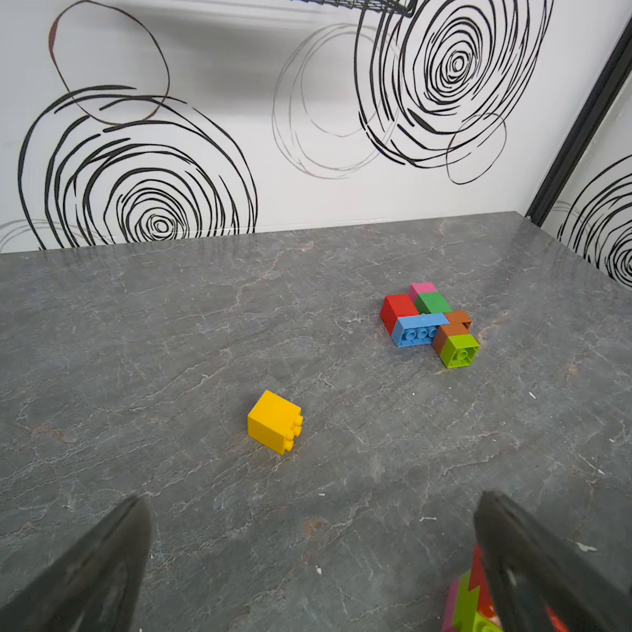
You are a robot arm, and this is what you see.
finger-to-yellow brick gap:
9in
